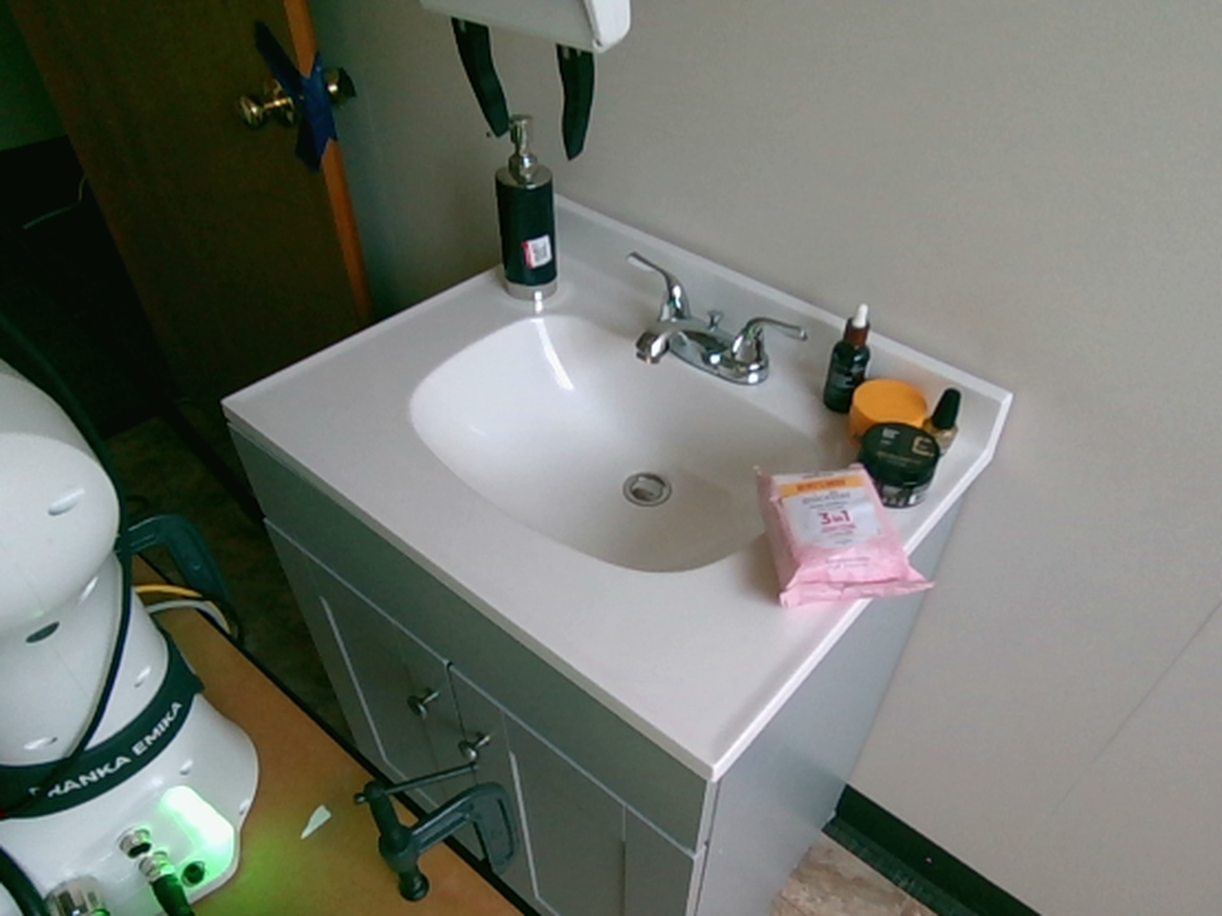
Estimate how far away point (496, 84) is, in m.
0.756
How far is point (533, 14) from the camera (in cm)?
66.4
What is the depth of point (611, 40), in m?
0.649
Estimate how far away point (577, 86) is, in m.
0.700
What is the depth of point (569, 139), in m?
0.734
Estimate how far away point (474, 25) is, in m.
0.712
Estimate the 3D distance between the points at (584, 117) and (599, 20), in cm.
10.2
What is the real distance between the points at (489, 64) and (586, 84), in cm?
9.8
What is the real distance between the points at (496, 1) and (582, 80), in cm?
8.5
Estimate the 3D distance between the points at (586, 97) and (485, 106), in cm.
10.4
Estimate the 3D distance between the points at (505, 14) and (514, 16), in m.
0.009
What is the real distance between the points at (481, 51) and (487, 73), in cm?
1.9
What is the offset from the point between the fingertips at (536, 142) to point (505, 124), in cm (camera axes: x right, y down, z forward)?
-3.0, -2.3, 1.5
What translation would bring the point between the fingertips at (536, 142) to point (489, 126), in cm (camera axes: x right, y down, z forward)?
-4.2, -1.6, 0.5
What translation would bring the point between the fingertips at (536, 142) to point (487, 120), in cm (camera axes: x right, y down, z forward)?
-4.4, -2.0, 0.2
